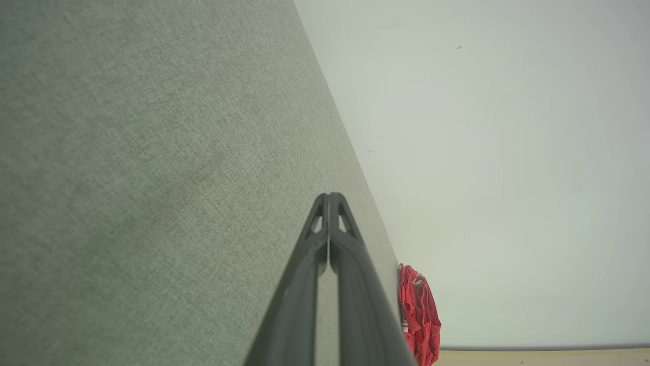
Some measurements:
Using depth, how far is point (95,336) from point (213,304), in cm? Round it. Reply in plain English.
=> That's roughly 6 centimeters.
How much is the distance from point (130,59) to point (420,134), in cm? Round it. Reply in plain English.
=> 60 centimeters or so.
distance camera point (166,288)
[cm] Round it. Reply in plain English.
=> That's 14 centimeters.
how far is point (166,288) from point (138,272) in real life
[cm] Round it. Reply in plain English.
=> Approximately 2 centimeters.
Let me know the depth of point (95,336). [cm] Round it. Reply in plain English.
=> Approximately 11 centimeters.
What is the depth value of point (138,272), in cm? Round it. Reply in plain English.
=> Its depth is about 13 centimeters.
